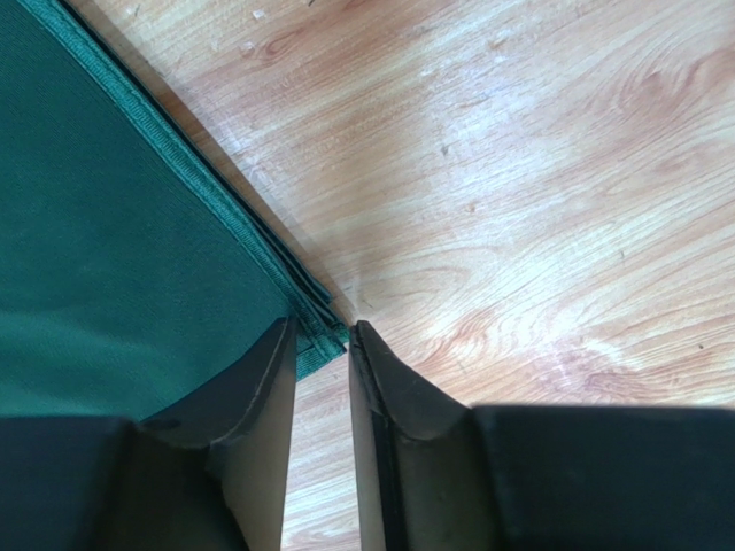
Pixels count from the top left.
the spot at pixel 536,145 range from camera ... 0.133m.
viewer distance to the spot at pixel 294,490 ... 0.207m.
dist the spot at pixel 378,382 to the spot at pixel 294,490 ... 0.137m.
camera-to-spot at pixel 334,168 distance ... 0.135m.
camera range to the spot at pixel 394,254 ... 0.149m.
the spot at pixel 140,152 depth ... 0.132m.
